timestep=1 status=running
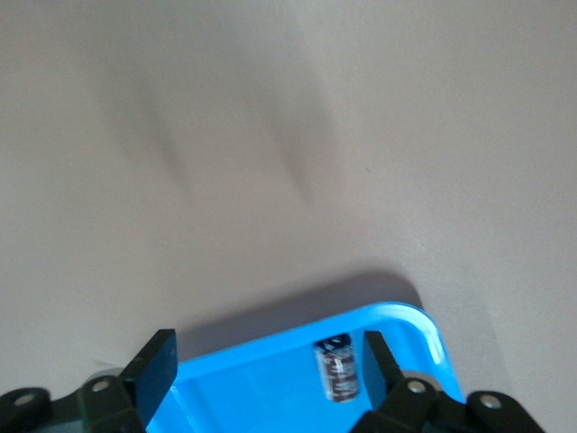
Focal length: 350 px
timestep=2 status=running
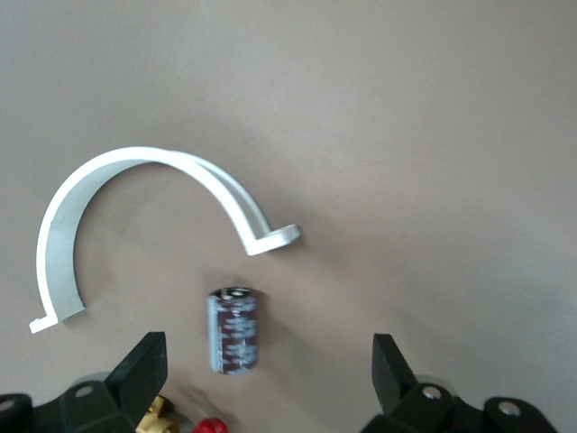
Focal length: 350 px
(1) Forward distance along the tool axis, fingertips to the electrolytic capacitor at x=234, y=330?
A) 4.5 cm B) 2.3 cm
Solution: A
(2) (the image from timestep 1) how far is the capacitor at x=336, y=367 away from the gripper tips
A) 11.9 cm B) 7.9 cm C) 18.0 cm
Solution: A
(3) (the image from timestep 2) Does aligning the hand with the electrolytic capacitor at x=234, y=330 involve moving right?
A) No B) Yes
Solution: A
